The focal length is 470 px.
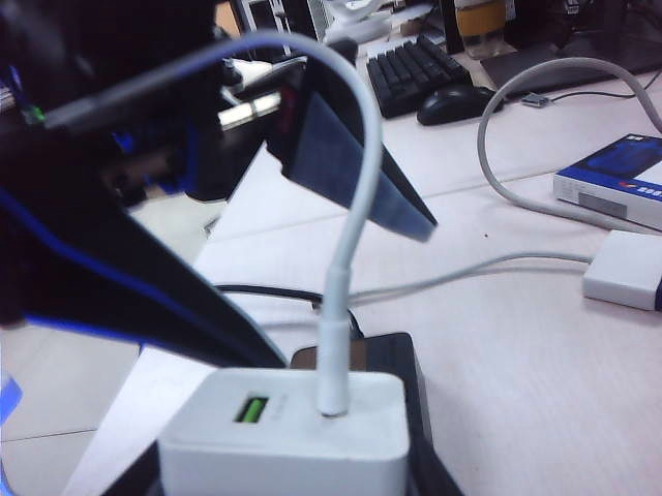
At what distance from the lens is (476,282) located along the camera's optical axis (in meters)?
0.335

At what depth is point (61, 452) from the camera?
1271mm

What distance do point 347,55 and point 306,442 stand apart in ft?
0.489

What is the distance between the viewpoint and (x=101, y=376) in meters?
1.489

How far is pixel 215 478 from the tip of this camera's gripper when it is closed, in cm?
2.0

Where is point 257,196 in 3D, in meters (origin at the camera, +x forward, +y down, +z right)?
(0.584, -0.062, -0.099)

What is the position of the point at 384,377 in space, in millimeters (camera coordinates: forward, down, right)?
(100, 28, 10)

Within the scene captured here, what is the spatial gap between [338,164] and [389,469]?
0.420ft

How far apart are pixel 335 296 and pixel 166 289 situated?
0.175ft

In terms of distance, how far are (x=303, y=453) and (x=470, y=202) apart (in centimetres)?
38.8

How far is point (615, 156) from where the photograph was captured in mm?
386

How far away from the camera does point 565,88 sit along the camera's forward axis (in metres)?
0.621

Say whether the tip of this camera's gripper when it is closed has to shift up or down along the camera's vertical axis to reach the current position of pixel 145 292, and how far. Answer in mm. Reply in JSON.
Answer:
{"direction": "up", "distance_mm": 25}

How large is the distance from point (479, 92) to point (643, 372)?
0.461m

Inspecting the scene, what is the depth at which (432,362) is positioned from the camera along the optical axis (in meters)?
0.283

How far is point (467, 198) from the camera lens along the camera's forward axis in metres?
0.441

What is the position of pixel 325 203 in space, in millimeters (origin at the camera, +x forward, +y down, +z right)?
(517, -48, -13)

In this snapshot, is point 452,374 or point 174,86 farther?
point 452,374

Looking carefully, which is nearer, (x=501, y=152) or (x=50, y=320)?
(x=50, y=320)

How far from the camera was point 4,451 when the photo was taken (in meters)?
1.344

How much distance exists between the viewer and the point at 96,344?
1.650 metres

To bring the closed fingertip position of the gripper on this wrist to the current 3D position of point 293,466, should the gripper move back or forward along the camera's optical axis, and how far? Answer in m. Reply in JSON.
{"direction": "back", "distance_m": 0.018}

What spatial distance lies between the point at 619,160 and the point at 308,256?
0.269 meters

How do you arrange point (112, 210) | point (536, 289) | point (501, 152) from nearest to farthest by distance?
point (112, 210) → point (536, 289) → point (501, 152)

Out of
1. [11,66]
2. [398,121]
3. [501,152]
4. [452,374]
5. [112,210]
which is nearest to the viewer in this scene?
[112,210]

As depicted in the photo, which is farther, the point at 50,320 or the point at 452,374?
the point at 452,374

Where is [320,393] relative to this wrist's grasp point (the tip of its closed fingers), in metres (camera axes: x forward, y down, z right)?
(-0.007, -0.009, 0.006)
